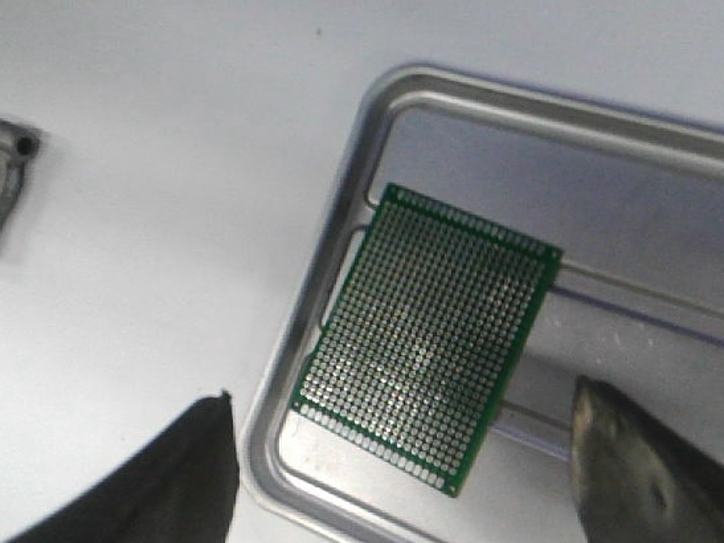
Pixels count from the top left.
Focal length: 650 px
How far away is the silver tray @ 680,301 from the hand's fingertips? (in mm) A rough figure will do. 108 millimetres.
